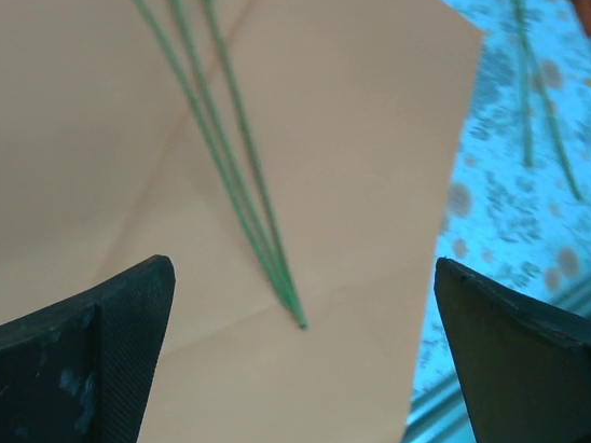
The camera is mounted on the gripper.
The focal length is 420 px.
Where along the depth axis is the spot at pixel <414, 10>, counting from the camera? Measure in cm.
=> 49 centimetres, roughly.
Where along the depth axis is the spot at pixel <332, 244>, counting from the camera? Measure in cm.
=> 39 centimetres, roughly.
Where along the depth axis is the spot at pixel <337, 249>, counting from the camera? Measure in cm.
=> 39 centimetres, roughly.
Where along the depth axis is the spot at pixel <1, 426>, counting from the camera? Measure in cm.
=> 7 centimetres, roughly.
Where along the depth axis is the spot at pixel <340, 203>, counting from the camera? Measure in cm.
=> 40 centimetres, roughly.
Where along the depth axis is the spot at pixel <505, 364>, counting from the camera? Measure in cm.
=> 10 centimetres, roughly.
